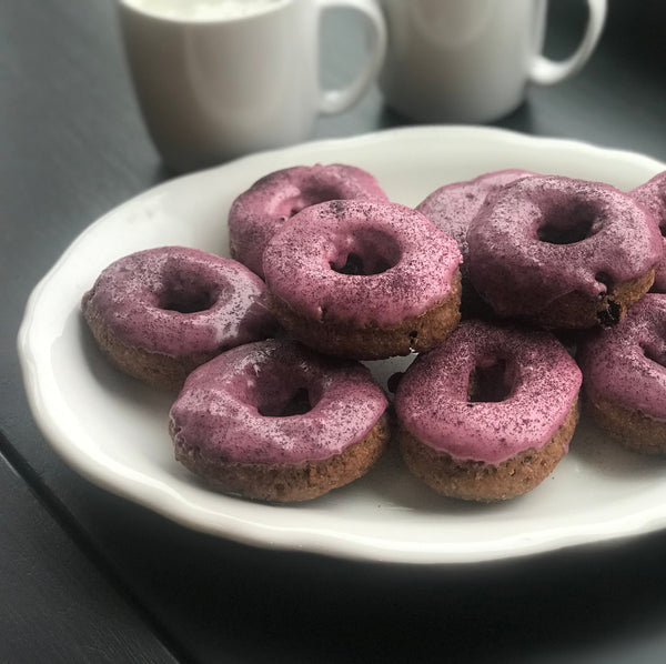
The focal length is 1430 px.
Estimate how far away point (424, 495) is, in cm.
51.8
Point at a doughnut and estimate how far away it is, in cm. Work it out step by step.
Location: (278, 421)
Endpoints: (169, 423), (386, 421)
Span in the image = sqrt((386 - 169)**2 + (423 - 421)**2) = 217 px
True span ~ 7.7 cm
Distance from the camera = focal length * true span / span in the image = 1430 * 7.7 / 217 = 50.7 cm
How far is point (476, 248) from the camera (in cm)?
54.2
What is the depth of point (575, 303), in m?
0.53
